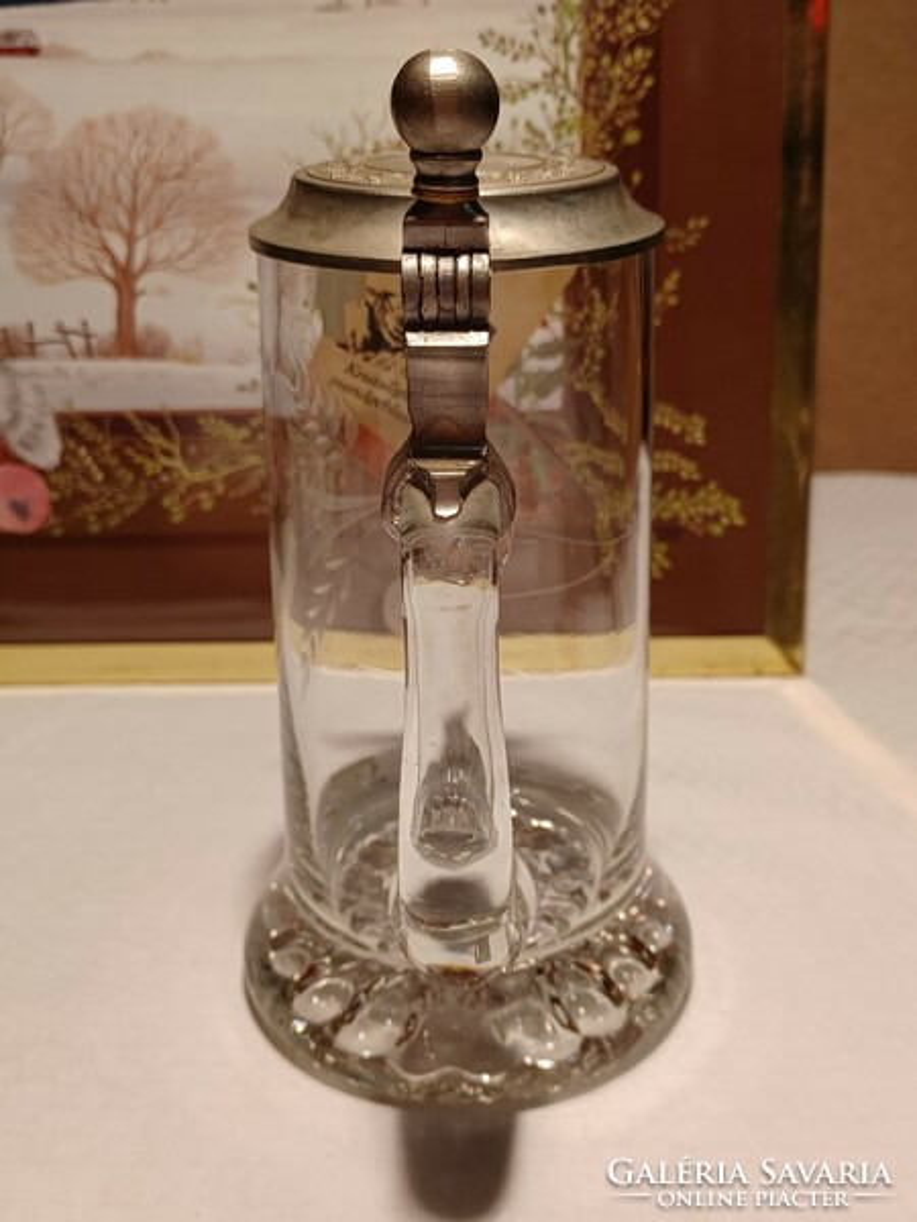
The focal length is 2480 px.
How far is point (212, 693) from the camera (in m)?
0.748
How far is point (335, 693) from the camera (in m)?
0.615
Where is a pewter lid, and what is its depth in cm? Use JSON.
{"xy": [508, 186], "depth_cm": 51.3}
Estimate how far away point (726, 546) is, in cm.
75.1
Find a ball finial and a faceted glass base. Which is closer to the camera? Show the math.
Ball finial: at (445, 102), depth ≈ 46.4 cm
Faceted glass base: at (475, 1021), depth ≈ 55.0 cm
Comparison: 46.4 < 55.0
Closer to the camera: ball finial
